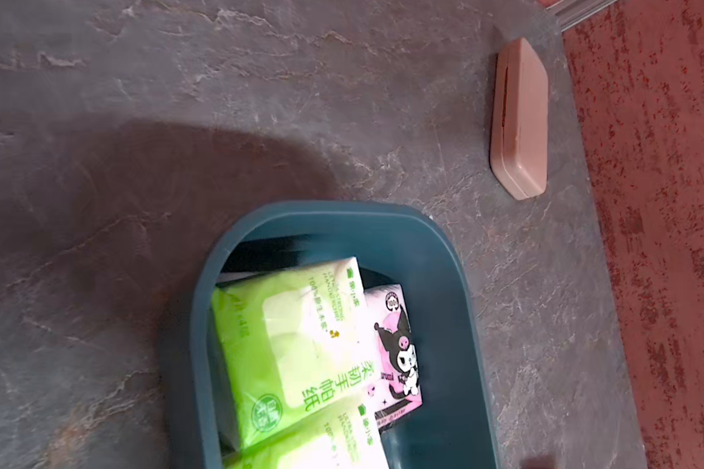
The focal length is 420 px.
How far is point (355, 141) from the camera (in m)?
0.292
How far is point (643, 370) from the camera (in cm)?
69.1
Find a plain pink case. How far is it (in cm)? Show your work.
Pixel: (523, 88)
Edge pixels: (517, 198), (521, 38)
Apparent size = √((521 - 517)² + (198 - 38)²) = 160 px
Physical size ≈ 16.6 cm
Distance from the camera = focal length · physical size / apparent size = 420 · 16.6 / 160 = 43.6 cm
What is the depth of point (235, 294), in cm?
14.6
